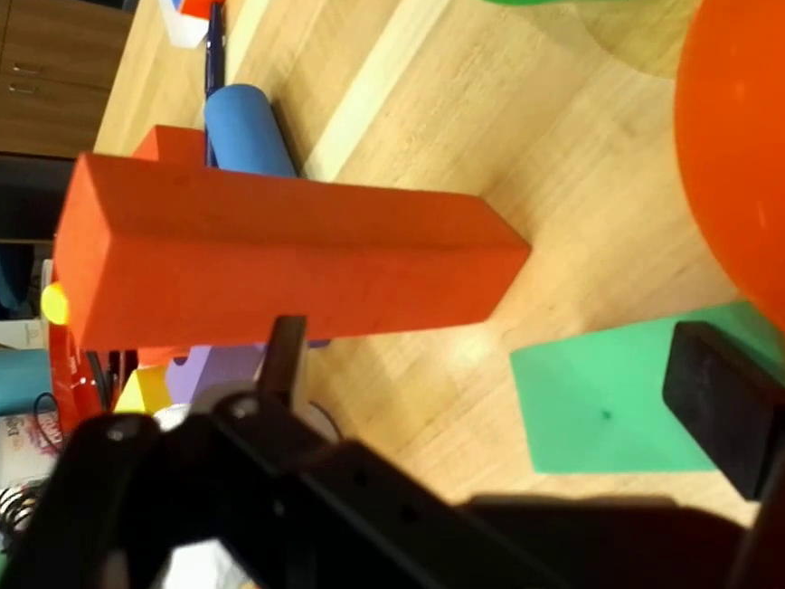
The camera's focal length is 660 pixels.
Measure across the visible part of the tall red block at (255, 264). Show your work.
Real size: about 14.9 cm
Edges: (54, 249), (509, 285)
Size in pixels = sqrt((509 - 54)^2 + (285 - 249)^2) = 456 px
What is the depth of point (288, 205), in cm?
18.4
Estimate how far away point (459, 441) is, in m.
0.269
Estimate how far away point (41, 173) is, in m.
3.589
